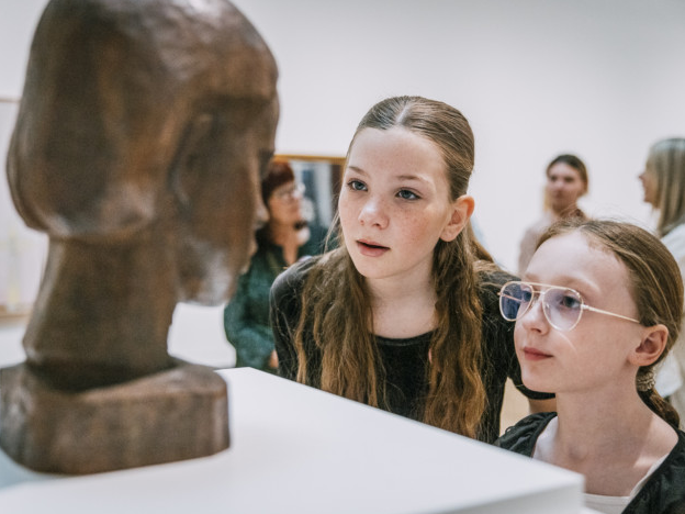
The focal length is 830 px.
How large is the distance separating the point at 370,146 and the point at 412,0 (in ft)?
7.99

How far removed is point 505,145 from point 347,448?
3367mm

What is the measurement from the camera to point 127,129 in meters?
0.90

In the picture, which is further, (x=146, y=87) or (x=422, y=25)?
(x=422, y=25)

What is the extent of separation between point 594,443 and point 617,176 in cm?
353

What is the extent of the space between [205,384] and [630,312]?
0.69m

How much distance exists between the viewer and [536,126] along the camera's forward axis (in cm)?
428

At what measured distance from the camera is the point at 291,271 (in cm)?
200

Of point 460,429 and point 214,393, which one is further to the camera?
point 460,429

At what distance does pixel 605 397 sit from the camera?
51.8 inches

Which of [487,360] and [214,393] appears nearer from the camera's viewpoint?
[214,393]

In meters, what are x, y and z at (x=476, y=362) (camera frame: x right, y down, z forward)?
(0.28, 0.22, 1.74)

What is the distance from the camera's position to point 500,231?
412cm

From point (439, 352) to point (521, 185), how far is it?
2645 mm

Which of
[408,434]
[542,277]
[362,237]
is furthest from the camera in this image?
[362,237]

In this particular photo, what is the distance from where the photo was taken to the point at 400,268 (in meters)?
1.65

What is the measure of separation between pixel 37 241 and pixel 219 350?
82cm

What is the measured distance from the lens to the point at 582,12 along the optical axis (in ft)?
14.4

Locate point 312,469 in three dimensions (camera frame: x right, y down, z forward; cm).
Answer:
(-3, 24, 93)

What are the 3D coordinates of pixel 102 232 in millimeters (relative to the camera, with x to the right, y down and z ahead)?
(-269, -28, 933)

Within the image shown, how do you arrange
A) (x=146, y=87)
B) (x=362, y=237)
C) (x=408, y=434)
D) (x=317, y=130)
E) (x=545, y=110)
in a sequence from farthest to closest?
(x=545, y=110), (x=317, y=130), (x=362, y=237), (x=408, y=434), (x=146, y=87)

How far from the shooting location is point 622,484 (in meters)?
1.27

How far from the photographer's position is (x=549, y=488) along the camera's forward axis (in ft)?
2.89
